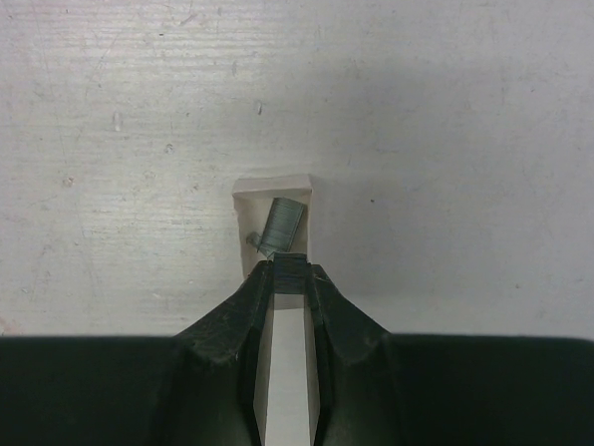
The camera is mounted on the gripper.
Operator: Say how far the spot at (x=579, y=194) is from the spot at (x=234, y=222). [centimeters] Answer in JSON.
Robot: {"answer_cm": 14.8}
Operator: Is the separation between the spot at (x=355, y=129) and the camera under 7.6 cm? Answer in JSON.
Robot: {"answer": false}
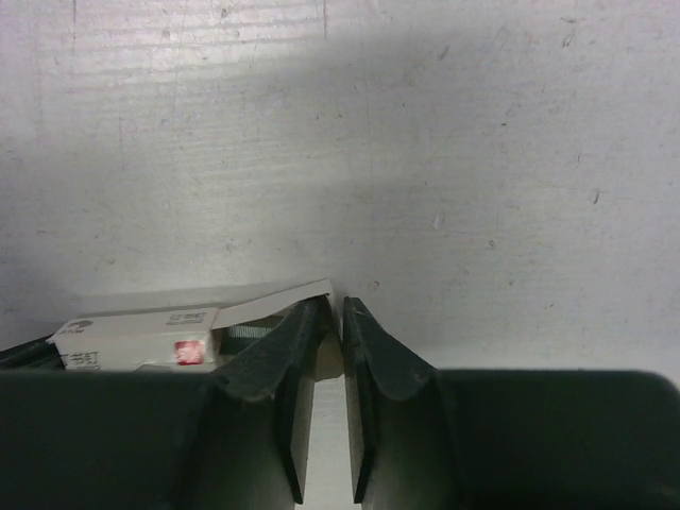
Operator: Say how far the spot at (x=435, y=154) is from the spot at (x=463, y=298). [centimeters] Answer in JSON.
Robot: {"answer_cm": 5.4}
Operator: Is the separation between the spot at (x=463, y=298) and the camera under 7.4 cm? Answer in JSON.
Robot: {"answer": false}
